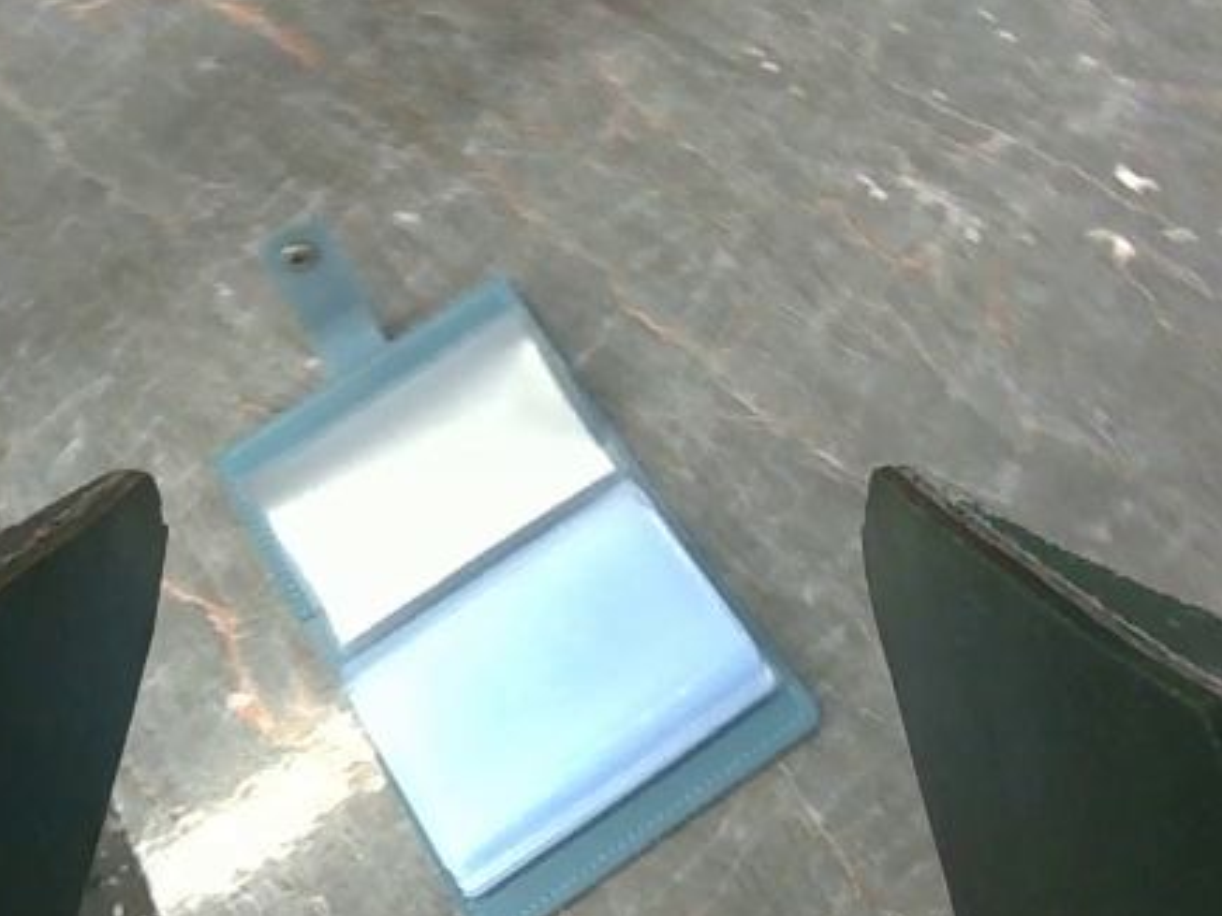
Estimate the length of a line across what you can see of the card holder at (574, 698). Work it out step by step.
Real size ≈ 10.1 cm
Opposite edges: (319, 642), (614, 433)
Size in pixels = √((614 - 319)² + (642 - 433)²) = 362 px
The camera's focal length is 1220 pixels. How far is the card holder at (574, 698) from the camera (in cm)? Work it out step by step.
Distance = focal length × real size / size in pixels = 1220 × 10.1 / 362 = 34.0 cm
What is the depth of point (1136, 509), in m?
0.32
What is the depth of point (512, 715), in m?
0.32
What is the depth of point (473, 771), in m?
0.31
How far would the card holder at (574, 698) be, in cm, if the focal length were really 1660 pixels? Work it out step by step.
Distance = focal length × real size / size in pixels = 1660 × 10.1 / 362 = 46.3 cm
